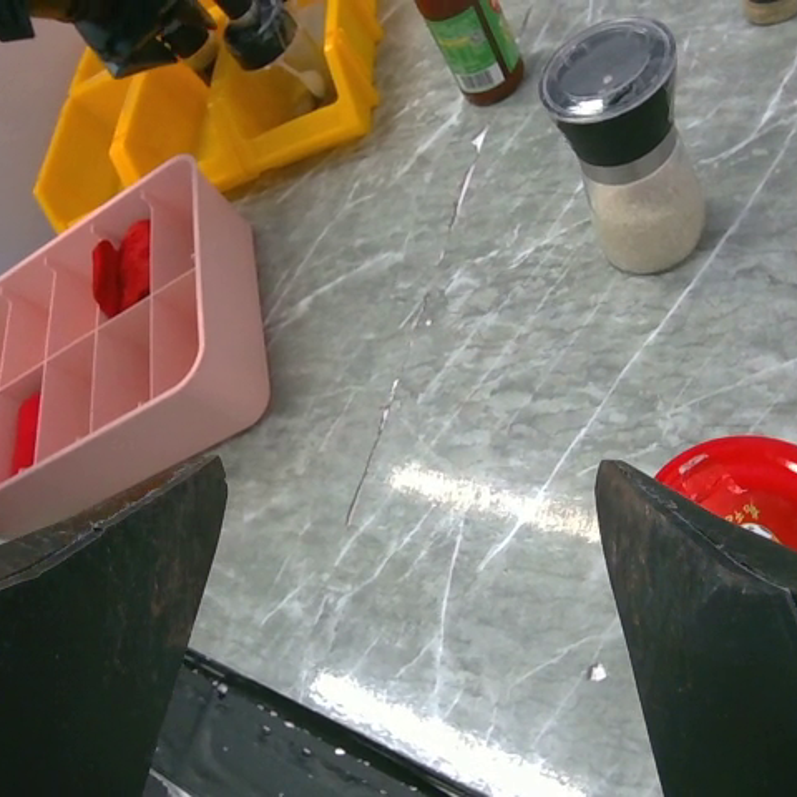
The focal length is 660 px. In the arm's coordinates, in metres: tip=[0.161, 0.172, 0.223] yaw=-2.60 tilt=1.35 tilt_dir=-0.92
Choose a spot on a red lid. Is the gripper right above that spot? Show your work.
Red lid: pixel (769, 485)
Where the gripper would land: (623, 602)
Error right in the picture ≈ 0.074 m
Error up in the picture ≈ 0.013 m
Picture right, in the arm's axes = (cos(yaw), sin(yaw)) = (cos(-2.60), sin(-2.60)) = (-0.857, -0.516)
Picture up, in the arm's axes = (-sin(yaw), cos(yaw)) = (0.516, -0.857)
Move = error right × picture right + error up × picture up = 0.074 × (-0.857, -0.516) + 0.013 × (0.516, -0.857) = (-0.057, -0.049) m
Target = tip + move = (0.161, 0.172) + (-0.057, -0.049) = (0.104, 0.123) m
Length of the move = √((-0.057)² + (-0.049)²) = 0.075 m
Lined up (within 0.02 m)? 0.075 ≥ 0.02, so no
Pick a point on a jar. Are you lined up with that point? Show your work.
Jar: pixel (606, 90)
Where the gripper would land: (623, 602)
Error right in the picture ≈ 0.046 m, ignoring height (the point only appears left of the landing spot because of the viewpoint)
Error up in the picture ≈ 0.201 m
Picture right, in the arm's axes = (cos(yaw), sin(yaw)) = (cos(-2.60), sin(-2.60)) = (-0.857, -0.516)
Picture up, in the arm's axes = (-sin(yaw), cos(yaw)) = (0.516, -0.857)
Move = error right × picture right + error up × picture up = 0.046 × (-0.857, -0.516) + 0.201 × (0.516, -0.857) = (0.064, -0.196) m
Target = tip + move = (0.161, 0.172) + (0.064, -0.196) = (0.225, -0.024) m
Length of the move = √(0.064² + (-0.196)²) = 0.206 m
Lined up (within 0.02 m)? 0.206 ≥ 0.02, so no
